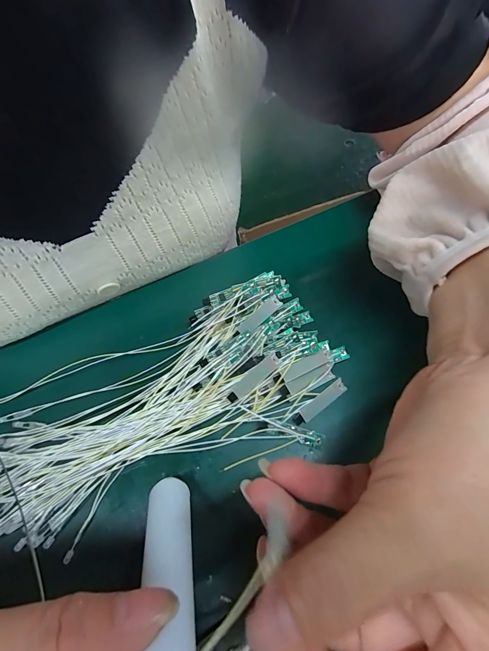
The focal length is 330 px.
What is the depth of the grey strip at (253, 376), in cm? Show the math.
Edge pixels: (228, 399), (277, 357)
True size ~ 3.6 cm
Size in the image = sqrt((277 - 228)**2 + (399 - 357)**2) = 65 px
Distance = focal length * true size / size in the image = 330 * 3.6 / 65 = 18.3 cm
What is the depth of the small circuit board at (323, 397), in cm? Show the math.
Edge pixels: (301, 418), (343, 383)
True size ~ 3.1 cm
Size in the image = sqrt((343 - 301)**2 + (418 - 383)**2) = 55 px
Distance = focal length * true size / size in the image = 330 * 3.1 / 55 = 18.6 cm
